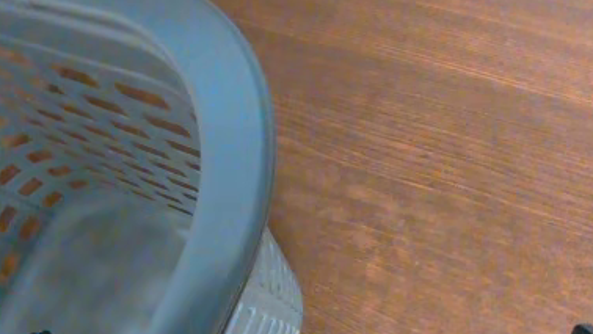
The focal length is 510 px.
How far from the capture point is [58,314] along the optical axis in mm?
397

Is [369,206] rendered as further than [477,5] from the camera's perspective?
No

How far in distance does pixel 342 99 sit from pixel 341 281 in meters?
0.160

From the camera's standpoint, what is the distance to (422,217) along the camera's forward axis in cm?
39.5

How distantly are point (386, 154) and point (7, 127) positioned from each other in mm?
276

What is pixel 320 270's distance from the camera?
15.72 inches

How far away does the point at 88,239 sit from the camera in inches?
16.34

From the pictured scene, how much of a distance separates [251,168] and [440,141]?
1.074ft

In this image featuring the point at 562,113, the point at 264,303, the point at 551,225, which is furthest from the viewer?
the point at 562,113

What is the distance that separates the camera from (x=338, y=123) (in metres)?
0.445

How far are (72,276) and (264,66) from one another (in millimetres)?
247

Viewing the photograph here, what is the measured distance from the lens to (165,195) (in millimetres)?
371

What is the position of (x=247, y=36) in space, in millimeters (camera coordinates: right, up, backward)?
(-48, 128, -507)

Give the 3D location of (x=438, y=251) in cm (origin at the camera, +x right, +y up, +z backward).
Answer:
(10.8, -6.4, -38.2)

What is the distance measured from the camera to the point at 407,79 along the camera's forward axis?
0.444m

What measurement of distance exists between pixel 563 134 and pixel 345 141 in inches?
6.85

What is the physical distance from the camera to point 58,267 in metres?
0.411

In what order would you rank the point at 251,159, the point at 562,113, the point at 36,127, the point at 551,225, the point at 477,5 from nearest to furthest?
the point at 251,159 → the point at 36,127 → the point at 551,225 → the point at 562,113 → the point at 477,5

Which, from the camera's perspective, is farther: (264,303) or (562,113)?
(562,113)

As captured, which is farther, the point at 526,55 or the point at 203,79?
the point at 526,55

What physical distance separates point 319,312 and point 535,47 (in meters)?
0.285

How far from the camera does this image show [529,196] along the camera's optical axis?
14.98 inches

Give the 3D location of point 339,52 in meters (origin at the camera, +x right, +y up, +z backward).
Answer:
(0.040, 0.106, -0.472)
